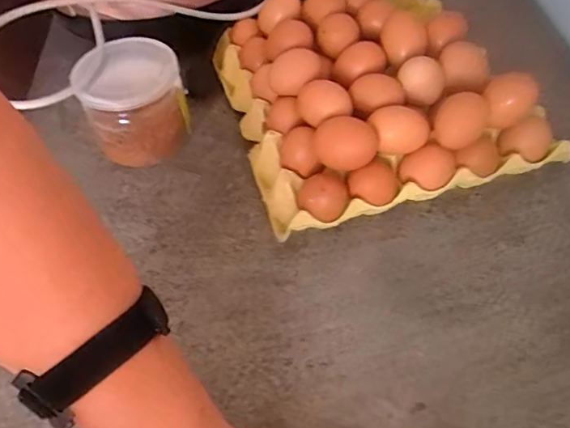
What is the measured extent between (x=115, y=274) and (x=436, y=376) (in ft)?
0.819

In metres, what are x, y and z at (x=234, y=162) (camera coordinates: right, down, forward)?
(-0.051, -0.052, 0.499)

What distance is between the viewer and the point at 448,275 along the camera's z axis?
1.379 ft

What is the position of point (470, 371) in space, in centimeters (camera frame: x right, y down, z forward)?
(13.7, 11.7, 37.3)

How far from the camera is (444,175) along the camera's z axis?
43.1 centimetres

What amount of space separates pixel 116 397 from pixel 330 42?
1.281 feet

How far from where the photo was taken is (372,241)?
17.60 inches

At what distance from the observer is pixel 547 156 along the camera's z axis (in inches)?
18.25

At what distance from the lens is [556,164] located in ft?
1.575

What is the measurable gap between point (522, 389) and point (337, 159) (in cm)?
22.2

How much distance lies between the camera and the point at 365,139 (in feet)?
1.309

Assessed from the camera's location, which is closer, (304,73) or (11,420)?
(11,420)

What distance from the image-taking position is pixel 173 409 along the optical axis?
10.28 inches

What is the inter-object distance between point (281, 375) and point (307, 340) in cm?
3.4

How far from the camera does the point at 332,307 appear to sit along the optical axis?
0.408 meters

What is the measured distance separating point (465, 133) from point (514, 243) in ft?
0.348

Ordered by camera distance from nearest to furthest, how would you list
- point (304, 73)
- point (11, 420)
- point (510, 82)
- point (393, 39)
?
1. point (11, 420)
2. point (510, 82)
3. point (304, 73)
4. point (393, 39)

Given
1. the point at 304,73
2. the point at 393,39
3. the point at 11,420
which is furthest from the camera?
the point at 393,39

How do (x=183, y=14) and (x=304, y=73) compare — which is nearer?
(x=304, y=73)

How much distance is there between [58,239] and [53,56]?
1.692 feet

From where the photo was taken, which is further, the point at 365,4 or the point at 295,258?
the point at 365,4

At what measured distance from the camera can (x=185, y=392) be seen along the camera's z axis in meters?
0.268

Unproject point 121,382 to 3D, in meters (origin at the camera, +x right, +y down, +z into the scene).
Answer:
(-0.082, 0.084, 0.246)
